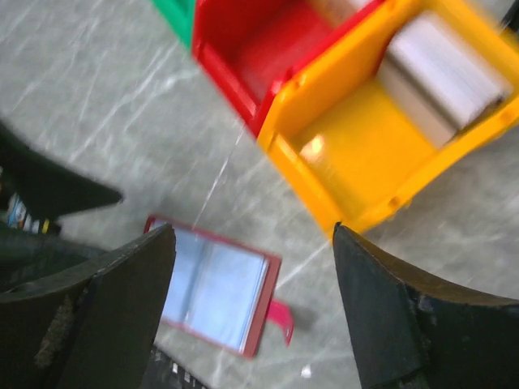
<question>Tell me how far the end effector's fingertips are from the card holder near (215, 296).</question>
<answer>Close to 199 millimeters.</answer>
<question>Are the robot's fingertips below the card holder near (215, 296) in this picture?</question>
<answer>No.</answer>
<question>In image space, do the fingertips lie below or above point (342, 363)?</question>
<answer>The fingertips appear above point (342, 363) in the picture.</answer>
